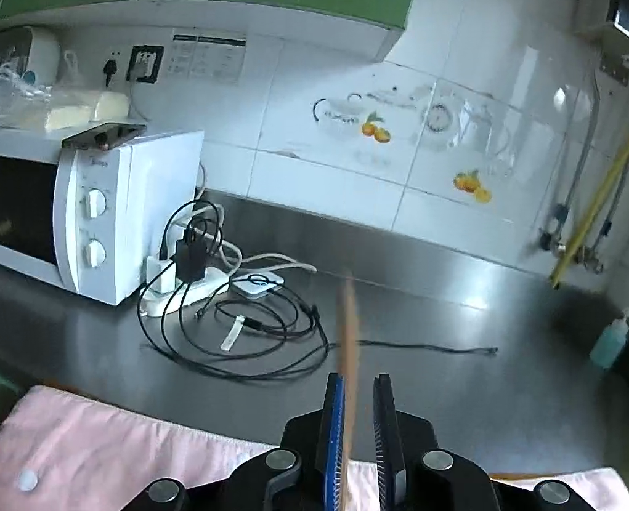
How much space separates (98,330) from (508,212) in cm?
85.2

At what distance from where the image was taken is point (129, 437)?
32.3 cm

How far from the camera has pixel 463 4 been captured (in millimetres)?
637

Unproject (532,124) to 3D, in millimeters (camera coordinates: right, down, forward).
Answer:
(477, -307, 717)

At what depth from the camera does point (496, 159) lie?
75.8 centimetres

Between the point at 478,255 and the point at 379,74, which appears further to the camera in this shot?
the point at 478,255

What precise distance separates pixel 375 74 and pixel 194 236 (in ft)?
1.573

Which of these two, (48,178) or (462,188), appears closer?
(48,178)

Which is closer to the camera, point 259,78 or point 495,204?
point 259,78

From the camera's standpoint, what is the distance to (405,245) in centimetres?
83.0

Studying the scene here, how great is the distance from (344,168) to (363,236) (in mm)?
154

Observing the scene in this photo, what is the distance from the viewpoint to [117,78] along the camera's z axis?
0.740 metres

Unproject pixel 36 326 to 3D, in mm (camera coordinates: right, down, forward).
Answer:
(-422, 93, 451)

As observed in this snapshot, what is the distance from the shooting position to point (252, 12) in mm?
485

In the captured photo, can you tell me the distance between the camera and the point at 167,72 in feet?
2.420

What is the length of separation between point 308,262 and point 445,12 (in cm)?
63.6

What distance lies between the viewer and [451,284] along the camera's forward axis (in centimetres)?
85.0
